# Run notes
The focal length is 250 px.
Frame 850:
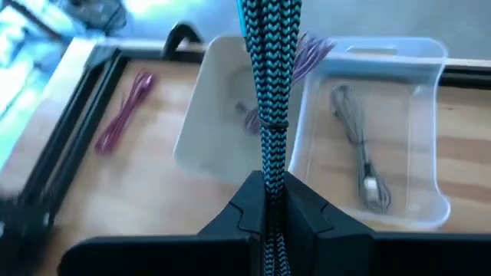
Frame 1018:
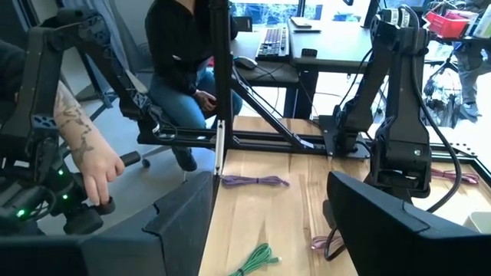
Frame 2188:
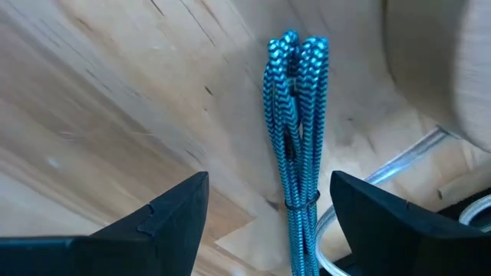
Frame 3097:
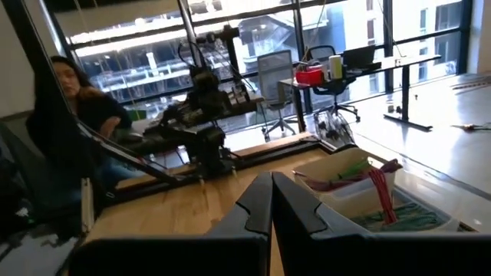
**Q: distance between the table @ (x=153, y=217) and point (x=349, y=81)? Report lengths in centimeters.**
256.4

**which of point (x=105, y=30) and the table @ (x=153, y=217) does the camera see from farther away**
point (x=105, y=30)

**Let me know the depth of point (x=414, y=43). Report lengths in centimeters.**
435.6

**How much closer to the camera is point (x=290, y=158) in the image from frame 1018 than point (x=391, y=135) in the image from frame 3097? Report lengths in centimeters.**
216.0

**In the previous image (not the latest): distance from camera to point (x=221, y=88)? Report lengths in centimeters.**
9.3

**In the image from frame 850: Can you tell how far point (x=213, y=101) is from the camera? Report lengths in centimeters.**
35.5

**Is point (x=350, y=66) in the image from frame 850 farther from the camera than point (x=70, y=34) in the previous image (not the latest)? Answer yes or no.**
yes

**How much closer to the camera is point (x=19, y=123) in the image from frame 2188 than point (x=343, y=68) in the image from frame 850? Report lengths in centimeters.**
25.2

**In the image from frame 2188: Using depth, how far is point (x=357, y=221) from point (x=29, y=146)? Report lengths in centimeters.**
12.4

